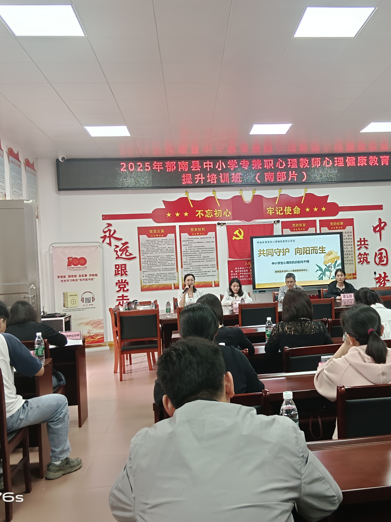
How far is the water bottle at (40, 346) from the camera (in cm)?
380.5
